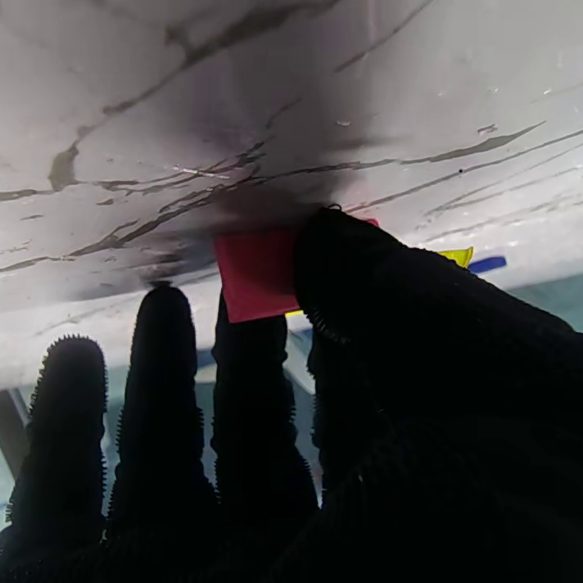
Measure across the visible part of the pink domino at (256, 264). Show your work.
Physical size ≈ 1.8 cm
Edges: (253, 233), (262, 318)
Apparent size = sqrt((262 - 253)^2 + (318 - 233)^2) = 85 px
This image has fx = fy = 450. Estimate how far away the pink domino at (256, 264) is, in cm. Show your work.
Distance from the camera = focal length * physical size / apparent size = 450 * 1.8 / 85 = 9.5 cm
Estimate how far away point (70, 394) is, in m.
0.11
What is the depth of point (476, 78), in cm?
6.0
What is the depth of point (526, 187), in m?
0.11
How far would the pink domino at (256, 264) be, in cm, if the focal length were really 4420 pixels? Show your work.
Distance from the camera = focal length * physical size / apparent size = 4420 * 1.8 / 85 = 93.6 cm
